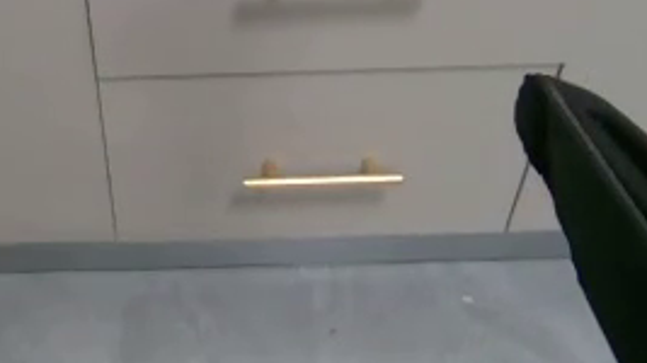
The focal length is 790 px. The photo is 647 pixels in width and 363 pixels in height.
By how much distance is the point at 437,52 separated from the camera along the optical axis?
27.99 inches

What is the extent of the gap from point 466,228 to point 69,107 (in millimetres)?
446

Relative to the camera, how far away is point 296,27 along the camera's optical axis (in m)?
0.666

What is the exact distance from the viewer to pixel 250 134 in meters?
0.745

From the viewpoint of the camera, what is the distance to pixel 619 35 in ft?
2.405

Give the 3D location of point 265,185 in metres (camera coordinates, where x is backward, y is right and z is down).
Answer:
(-0.784, -0.059, 0.003)

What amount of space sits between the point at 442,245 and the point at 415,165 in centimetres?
16.8

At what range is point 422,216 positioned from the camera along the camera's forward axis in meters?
0.875

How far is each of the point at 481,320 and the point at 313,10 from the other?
39.7 cm

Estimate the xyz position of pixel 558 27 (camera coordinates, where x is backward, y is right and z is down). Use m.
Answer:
(-0.717, 0.194, -0.132)

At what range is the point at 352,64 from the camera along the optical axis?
2.313 ft

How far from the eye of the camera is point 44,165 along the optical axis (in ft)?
2.397

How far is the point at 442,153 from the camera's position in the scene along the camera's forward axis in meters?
0.805

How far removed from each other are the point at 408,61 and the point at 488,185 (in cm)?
19.3

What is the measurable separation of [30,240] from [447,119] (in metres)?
0.438

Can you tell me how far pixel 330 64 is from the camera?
70.1 cm

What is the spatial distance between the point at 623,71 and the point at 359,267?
336mm

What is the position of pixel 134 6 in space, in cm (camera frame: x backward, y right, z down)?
(-62.1, -15.2, -14.2)
